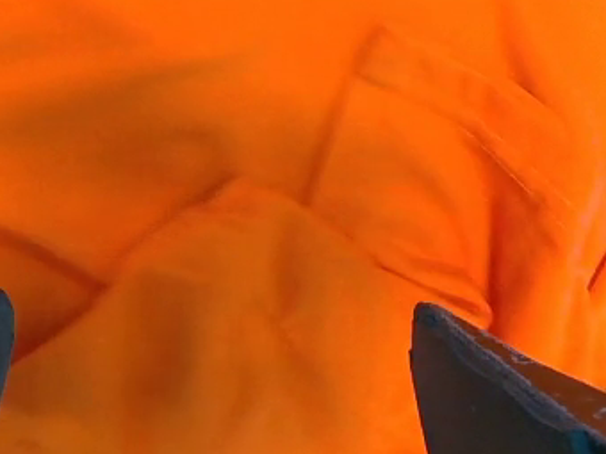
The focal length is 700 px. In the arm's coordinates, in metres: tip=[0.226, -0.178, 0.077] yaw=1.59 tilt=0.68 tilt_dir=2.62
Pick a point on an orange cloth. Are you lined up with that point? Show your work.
Orange cloth: pixel (232, 82)
Where the gripper would land if lowered vertically: (156, 257)
Error right in the image ≈ 0.029 m
Error up in the image ≈ 0.042 m
Image right, in the arm's axes = (cos(yaw), sin(yaw)) = (cos(1.59), sin(1.59)) = (-0.019, 1.000)
Image up, in the arm's axes = (-sin(yaw), cos(yaw)) = (-1.000, -0.019)
Move = error right · image right + error up · image up = 0.029 · (-0.019, 1.000) + 0.042 · (-1.000, -0.019) = (-0.043, 0.028) m
New position = tip + move = (0.226, -0.178) + (-0.043, 0.028) = (0.183, -0.150) m
Length of the move = √((-0.043)² + 0.028²) = 0.051 m
Lined up (within 0.02 m)? 0.051 ≥ 0.02, so no
